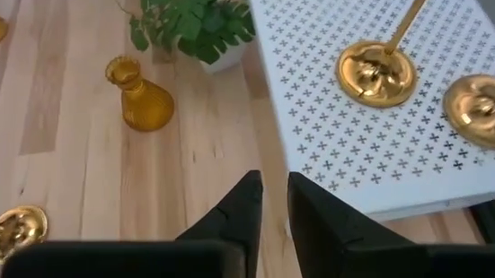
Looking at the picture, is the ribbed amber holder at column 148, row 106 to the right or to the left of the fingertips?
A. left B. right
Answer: A
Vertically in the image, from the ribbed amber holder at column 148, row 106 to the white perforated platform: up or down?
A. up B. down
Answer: B
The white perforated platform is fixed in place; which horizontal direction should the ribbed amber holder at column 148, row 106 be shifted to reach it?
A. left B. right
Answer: B
